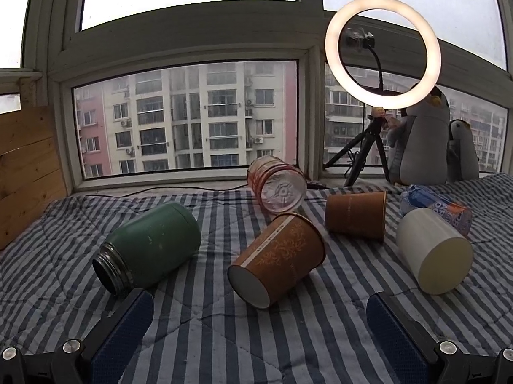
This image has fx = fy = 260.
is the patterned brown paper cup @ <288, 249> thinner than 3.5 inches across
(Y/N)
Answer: Y
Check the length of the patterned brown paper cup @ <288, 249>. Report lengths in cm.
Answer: 10.1 centimetres
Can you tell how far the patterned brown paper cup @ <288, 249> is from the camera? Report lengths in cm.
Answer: 23.9 centimetres
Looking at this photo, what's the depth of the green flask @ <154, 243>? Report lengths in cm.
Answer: 25.4 centimetres
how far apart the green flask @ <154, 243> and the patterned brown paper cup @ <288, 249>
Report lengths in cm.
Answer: 13.7 centimetres
